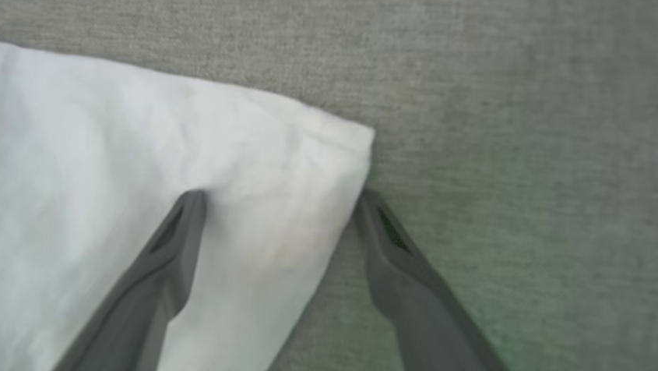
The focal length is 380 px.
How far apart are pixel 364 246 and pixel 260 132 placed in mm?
38

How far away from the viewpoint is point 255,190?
9.7cm

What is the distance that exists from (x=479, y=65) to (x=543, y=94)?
1.7 cm

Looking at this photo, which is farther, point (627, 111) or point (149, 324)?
point (627, 111)

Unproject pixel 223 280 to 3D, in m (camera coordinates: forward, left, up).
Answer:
(0.099, 0.028, -0.025)

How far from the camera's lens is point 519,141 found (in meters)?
0.098

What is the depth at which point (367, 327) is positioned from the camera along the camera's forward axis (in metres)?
0.100

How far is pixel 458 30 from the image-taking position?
9.8 centimetres

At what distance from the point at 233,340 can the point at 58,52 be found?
98 mm

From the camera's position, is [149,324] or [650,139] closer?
[149,324]

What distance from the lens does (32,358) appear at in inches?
3.82

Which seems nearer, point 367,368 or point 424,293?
point 424,293

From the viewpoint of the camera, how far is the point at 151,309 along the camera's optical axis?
0.069 m

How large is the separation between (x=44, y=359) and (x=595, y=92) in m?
0.161

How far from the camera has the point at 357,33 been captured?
9.9 centimetres

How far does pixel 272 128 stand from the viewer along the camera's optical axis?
9.5 cm

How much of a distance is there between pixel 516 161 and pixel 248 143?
6.6 cm

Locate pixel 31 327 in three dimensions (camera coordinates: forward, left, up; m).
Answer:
(0.097, 0.085, -0.041)

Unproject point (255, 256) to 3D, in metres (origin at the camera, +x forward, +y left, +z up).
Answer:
(0.098, 0.019, -0.018)

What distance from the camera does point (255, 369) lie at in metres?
0.100

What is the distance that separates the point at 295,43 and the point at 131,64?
4.7cm
